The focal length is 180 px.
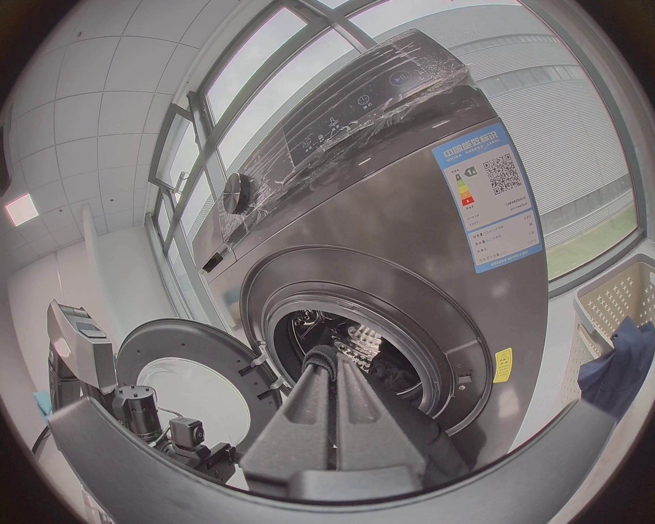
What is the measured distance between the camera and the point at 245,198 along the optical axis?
214 millimetres

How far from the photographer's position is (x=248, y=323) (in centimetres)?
36.0

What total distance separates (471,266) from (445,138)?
0.104 m

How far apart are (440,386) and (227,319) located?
1.474 feet

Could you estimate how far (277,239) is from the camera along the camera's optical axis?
219 mm

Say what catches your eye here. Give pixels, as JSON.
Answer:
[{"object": "blue garment", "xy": [625, 361]}]

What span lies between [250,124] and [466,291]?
163.3cm

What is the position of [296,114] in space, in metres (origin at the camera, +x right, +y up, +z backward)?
(-0.033, 0.159, -0.155)

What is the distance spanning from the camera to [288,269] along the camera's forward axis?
24.1 centimetres

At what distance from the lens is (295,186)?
0.573 feet

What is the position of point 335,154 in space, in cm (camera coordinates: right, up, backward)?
(0.7, 9.5, -14.2)

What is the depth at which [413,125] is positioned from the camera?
10.7cm

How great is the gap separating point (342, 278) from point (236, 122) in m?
1.694

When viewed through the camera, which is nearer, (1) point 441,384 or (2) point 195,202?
(1) point 441,384

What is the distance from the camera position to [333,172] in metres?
0.152

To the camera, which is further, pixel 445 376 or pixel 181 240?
pixel 181 240

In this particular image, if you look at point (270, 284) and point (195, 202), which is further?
point (195, 202)

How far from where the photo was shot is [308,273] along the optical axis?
226 millimetres
